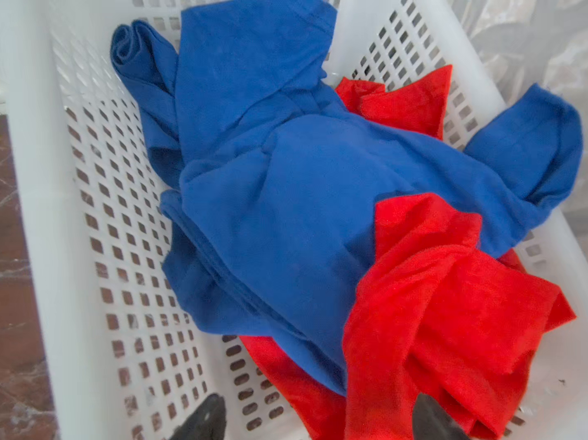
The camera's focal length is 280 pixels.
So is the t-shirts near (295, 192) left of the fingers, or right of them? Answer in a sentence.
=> Relative to the end effector, the t-shirts near (295, 192) falls on the left.
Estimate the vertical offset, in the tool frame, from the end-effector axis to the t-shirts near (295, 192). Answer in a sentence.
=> In the tool frame, the vertical correction needed to align with the t-shirts near (295, 192) is 4.1 centimeters up.
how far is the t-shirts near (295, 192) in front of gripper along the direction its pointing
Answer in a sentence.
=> The forward offset of the t-shirts near (295, 192) from the gripper's fingertips along the gripper's axis is 9.9 centimeters.
